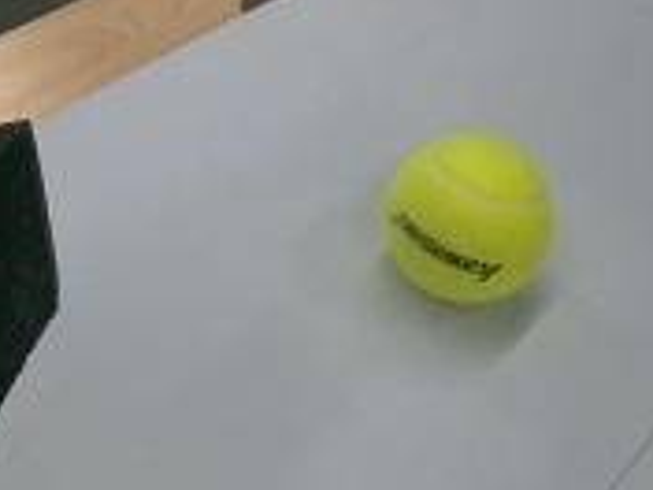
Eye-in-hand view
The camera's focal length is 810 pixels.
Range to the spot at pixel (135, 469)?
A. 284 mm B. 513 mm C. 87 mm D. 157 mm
A.
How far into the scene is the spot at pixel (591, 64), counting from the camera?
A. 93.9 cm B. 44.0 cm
B.
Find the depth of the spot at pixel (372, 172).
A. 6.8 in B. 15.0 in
B.
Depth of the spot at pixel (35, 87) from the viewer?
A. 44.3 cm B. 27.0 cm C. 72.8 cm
A.
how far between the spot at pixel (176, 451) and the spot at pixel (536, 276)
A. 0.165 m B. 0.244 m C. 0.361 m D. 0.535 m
A.
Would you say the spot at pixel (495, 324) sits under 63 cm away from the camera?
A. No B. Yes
B.
